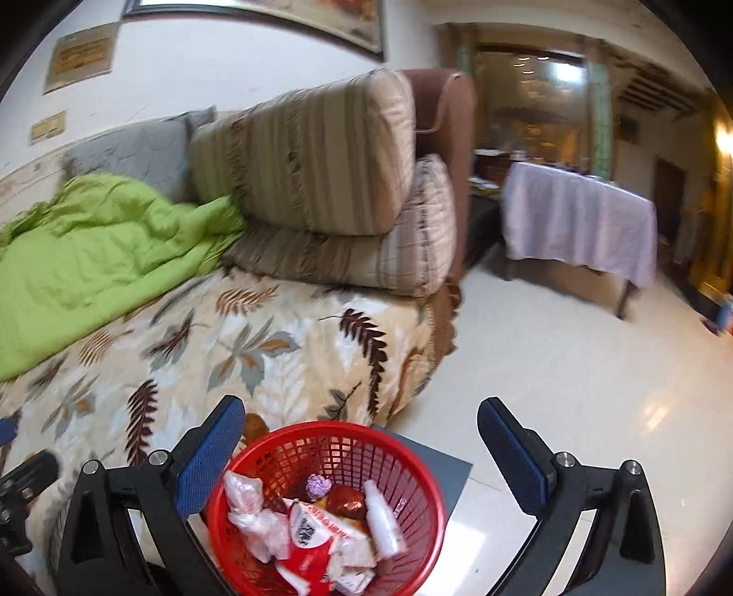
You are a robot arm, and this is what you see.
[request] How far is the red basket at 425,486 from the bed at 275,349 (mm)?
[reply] 284
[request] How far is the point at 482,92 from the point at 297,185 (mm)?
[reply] 3491
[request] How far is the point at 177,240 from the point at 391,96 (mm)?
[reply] 637
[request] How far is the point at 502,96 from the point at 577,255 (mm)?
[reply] 2512
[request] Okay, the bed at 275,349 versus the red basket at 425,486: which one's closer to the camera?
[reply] red basket
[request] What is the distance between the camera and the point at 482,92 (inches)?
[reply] 94.4
